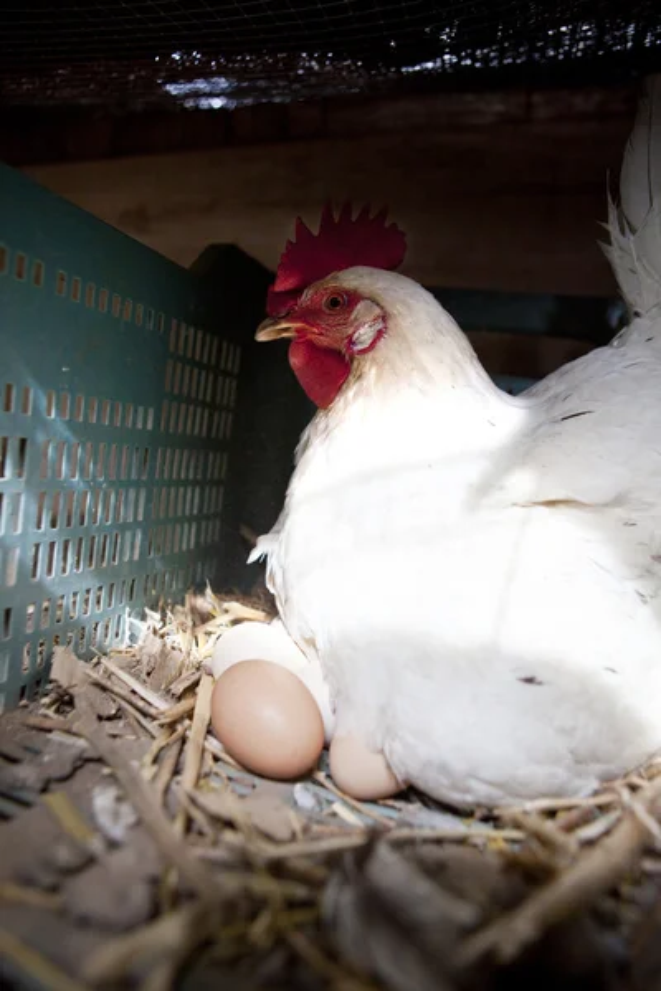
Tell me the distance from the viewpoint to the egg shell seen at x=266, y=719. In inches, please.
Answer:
13
